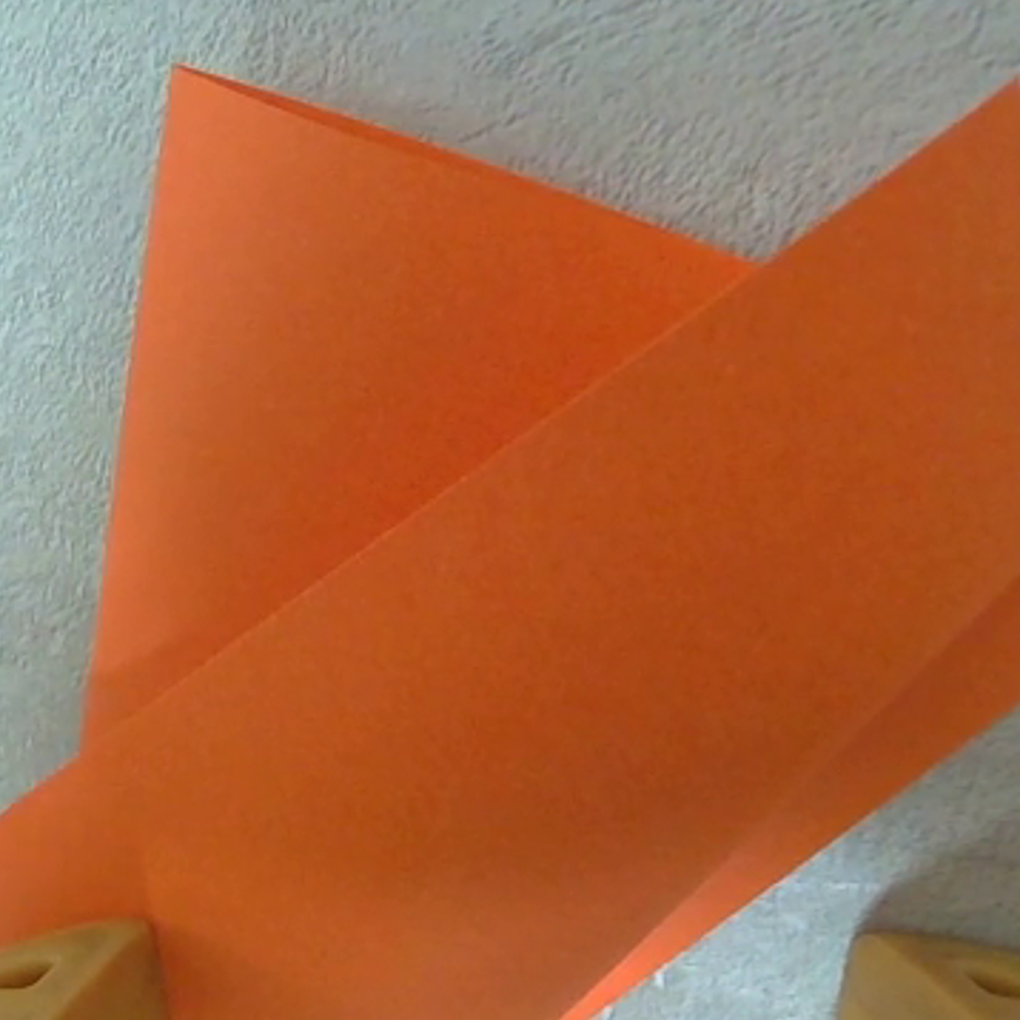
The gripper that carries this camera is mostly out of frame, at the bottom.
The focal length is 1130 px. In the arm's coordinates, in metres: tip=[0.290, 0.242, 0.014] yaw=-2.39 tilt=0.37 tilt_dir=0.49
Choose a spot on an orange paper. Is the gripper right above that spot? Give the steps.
Orange paper: at (599, 690)
Going straight down, the gripper lands at: (514, 973)
Gap right in the picture ≈ 0.008 m
Gap up in the picture ≈ 0.031 m
Picture right, in the arm's axes = (cos(yaw), sin(yaw)) = (cos(-2.39), sin(-2.39)) = (-0.731, -0.683)
Picture up, in the arm's axes = (-sin(yaw), cos(yaw)) = (0.683, -0.731)
Move = gap right * picture right + gap up * picture up = 0.008 * (-0.731, -0.683) + 0.031 * (0.683, -0.731) = (0.015, -0.028) m
Target = tip + move = (0.290, 0.242) + (0.015, -0.028) = (0.305, 0.214) m
Distance to move = sqrt(0.015^2 + (-0.028)^2) = 0.032 m
Lined up (within 0.02 m)? 0.032 >= 0.02, so no
